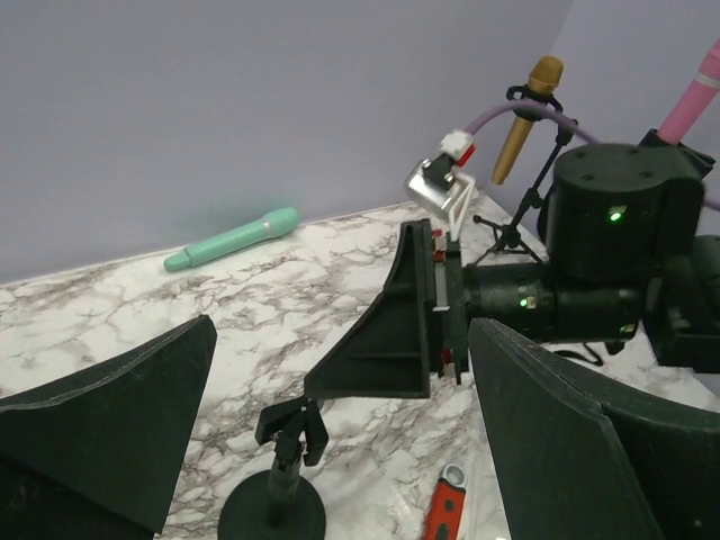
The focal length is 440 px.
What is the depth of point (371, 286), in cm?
74.2
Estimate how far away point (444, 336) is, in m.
0.263
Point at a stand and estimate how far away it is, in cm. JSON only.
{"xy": [273, 505], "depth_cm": 39.7}
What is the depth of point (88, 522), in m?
0.081
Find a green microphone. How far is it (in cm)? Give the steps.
Position in the image: (281, 222)
Edge pixels: (164, 268), (298, 215)
Size in pixels = sqrt((298 - 164)^2 + (268 - 215)^2) = 144 px
Actual size ≈ 23.5 cm
Distance = focal length * actual size / size in pixels = 440 * 23.5 / 144 = 71.8 cm
